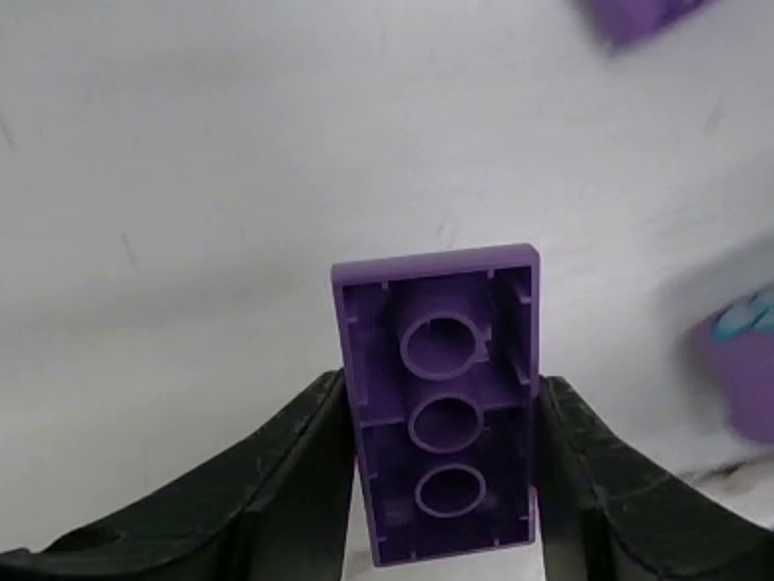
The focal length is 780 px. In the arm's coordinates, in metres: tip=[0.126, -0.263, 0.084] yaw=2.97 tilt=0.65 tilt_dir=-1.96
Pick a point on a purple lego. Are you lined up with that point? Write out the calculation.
Purple lego: pixel (438, 327)
Where the gripper would land if lowered straight down: (442, 392)
Gap right in the picture ~ -0.002 m
Gap up in the picture ~ 0.016 m
Picture right, in the arm's axes = (cos(yaw), sin(yaw)) = (cos(2.97), sin(2.97)) = (-0.985, 0.171)
Picture up, in the arm's axes = (-sin(yaw), cos(yaw)) = (-0.171, -0.985)
Move = gap right * picture right + gap up * picture up = -0.002 * (-0.985, 0.171) + 0.016 * (-0.171, -0.985) = (-0.001, -0.016) m
Target = tip + move = (0.126, -0.263) + (-0.001, -0.016) = (0.125, -0.279) m
Length of the move = sqrt((-0.001)**2 + (-0.016)**2) = 0.016 m
Lined up (within 0.02 m)? 0.016 < 0.02, so yes
